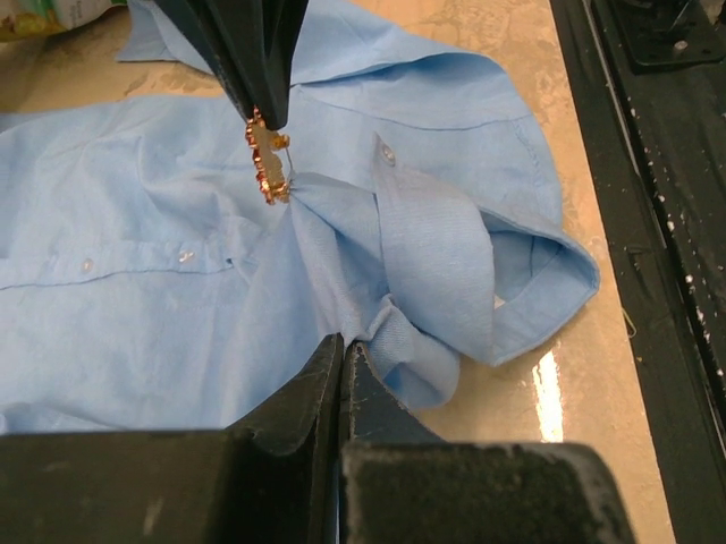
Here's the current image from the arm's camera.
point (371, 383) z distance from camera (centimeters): 10.2
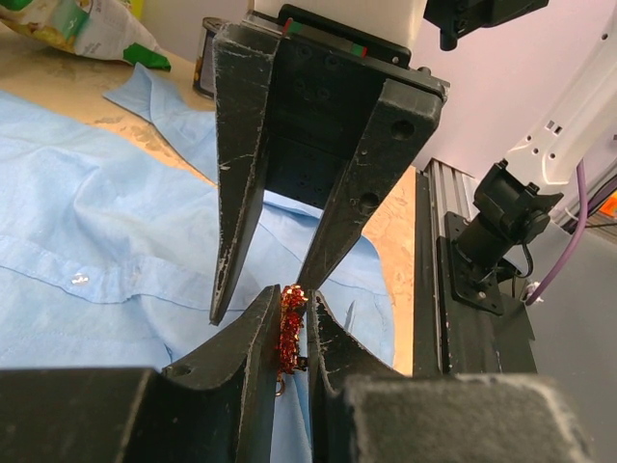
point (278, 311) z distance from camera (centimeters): 12.8
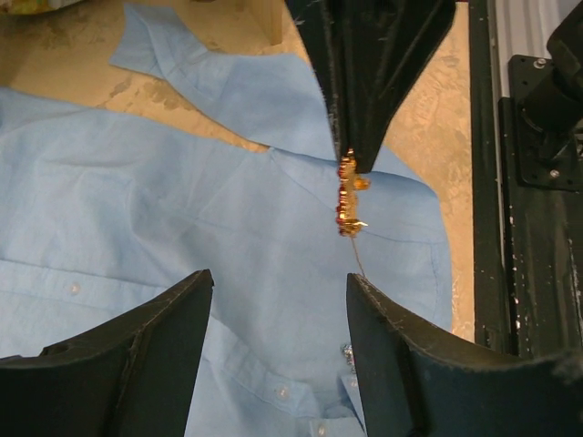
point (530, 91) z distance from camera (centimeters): 45.0
